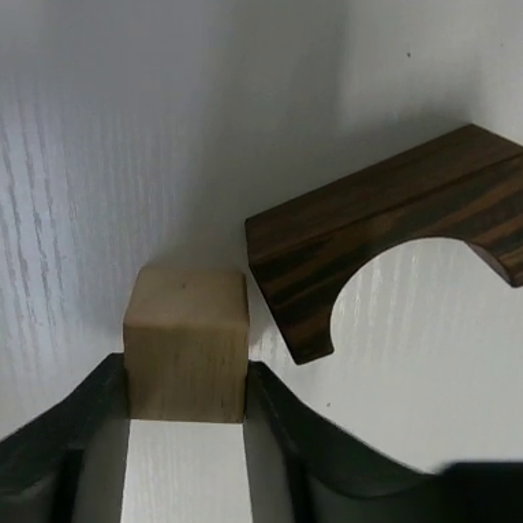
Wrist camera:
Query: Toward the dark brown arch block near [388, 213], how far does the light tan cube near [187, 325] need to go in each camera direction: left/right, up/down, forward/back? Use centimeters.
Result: right by 4.2 cm, up by 2.4 cm and back by 1.4 cm
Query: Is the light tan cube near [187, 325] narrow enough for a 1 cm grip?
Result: no
